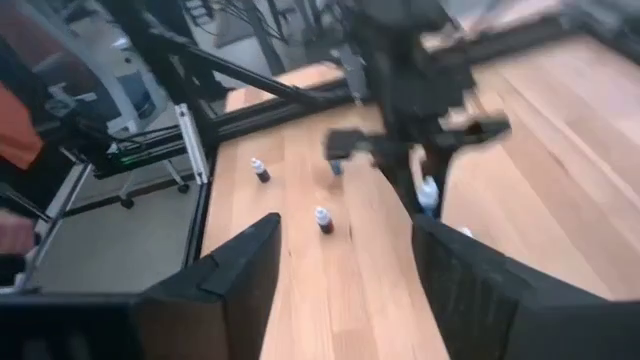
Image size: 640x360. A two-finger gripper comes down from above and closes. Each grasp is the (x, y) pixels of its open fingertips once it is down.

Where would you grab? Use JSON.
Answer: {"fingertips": [[314, 230], [339, 218]]}

